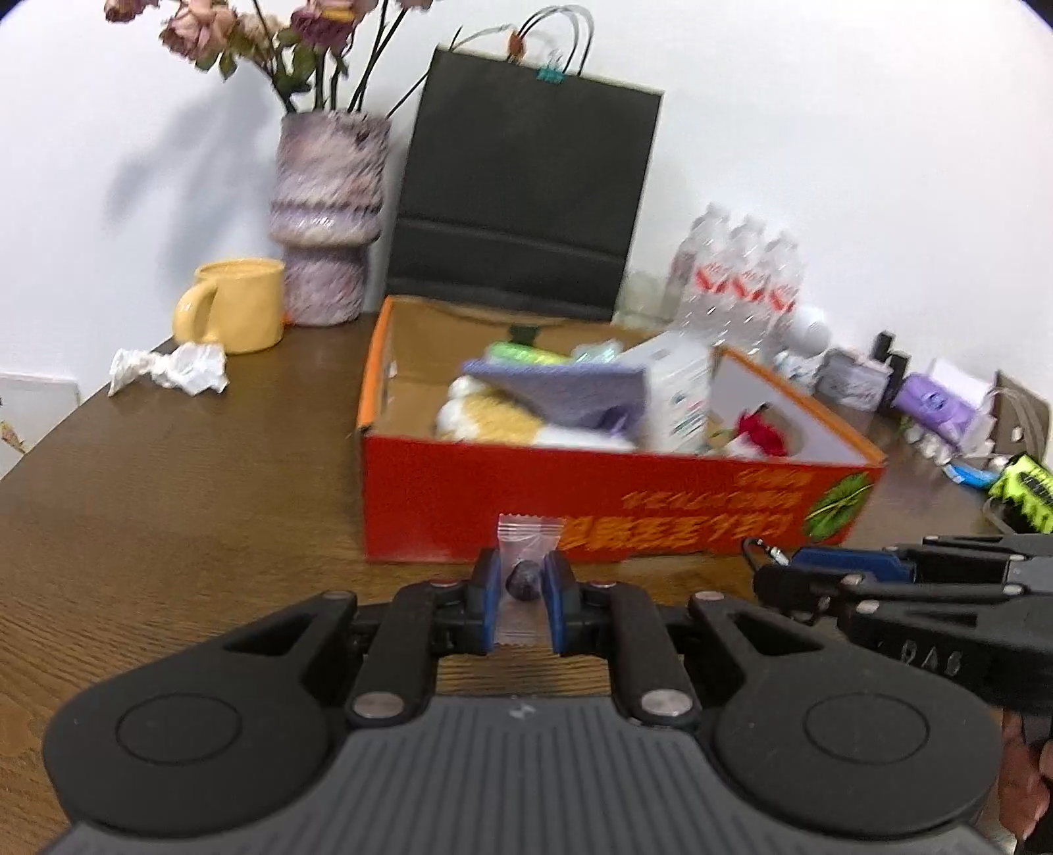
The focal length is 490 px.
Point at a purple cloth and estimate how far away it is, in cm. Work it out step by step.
Location: (566, 389)
Edges: (479, 381), (646, 404)
Size in pixels = sqrt((646 - 479)**2 + (404 - 381)**2) = 169 px
Real size ~ 9.0 cm
Depth = focal length * real size / size in pixels = 490 * 9.0 / 169 = 26.1 cm
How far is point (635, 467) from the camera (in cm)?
21.5
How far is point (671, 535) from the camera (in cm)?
24.8
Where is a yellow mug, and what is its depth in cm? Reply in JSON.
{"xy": [237, 310], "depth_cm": 38.5}
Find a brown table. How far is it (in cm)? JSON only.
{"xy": [198, 461], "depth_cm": 25.6}
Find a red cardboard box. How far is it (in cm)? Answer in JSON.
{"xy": [593, 500], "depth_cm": 22.2}
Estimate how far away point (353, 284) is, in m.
0.516
